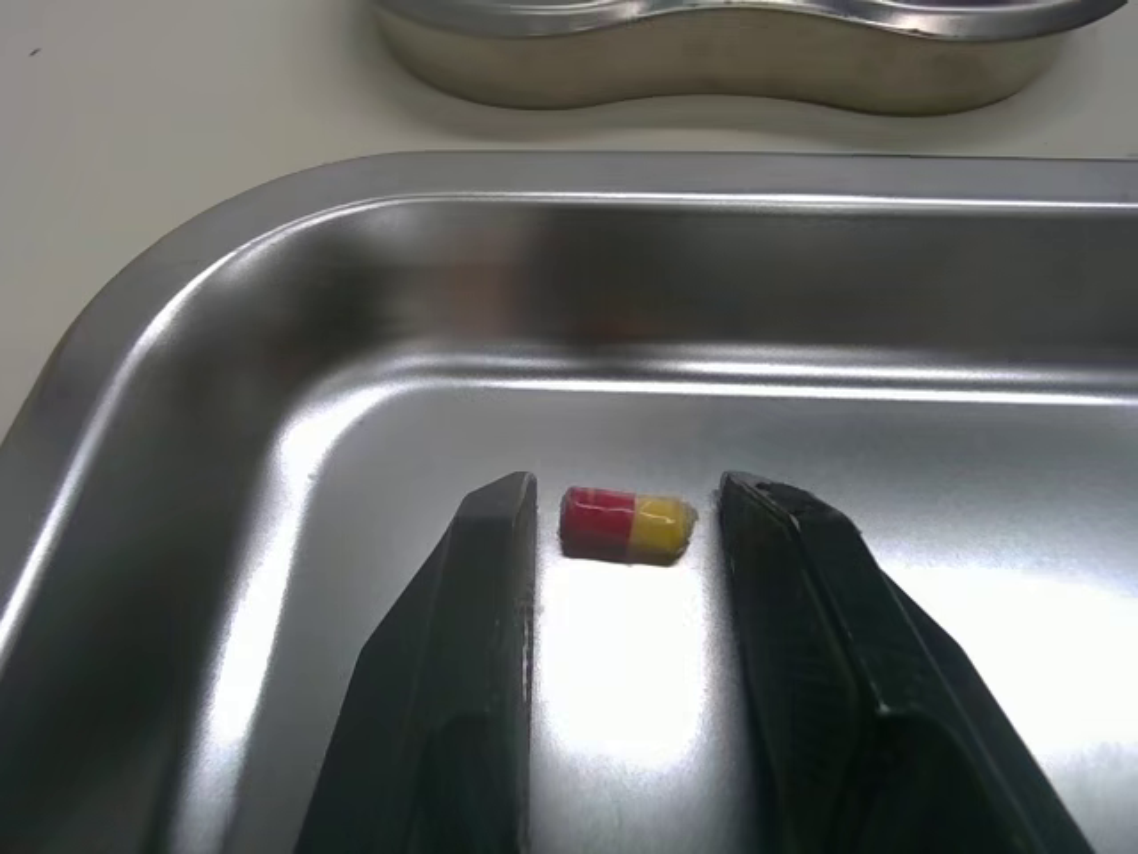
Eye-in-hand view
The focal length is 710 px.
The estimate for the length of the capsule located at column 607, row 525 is 1.8 cm.
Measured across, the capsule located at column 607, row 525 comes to 1.0 cm.
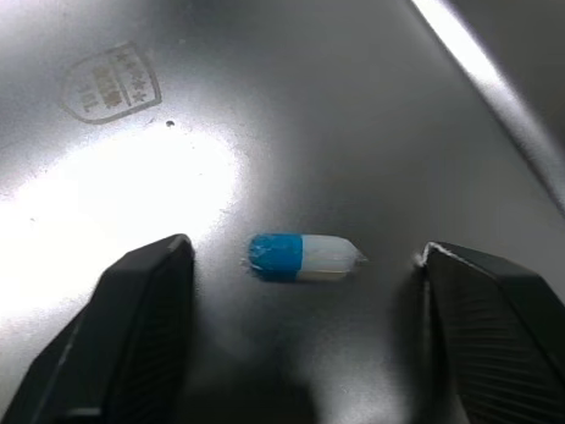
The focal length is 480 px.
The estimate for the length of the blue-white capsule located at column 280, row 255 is 2.5 cm.
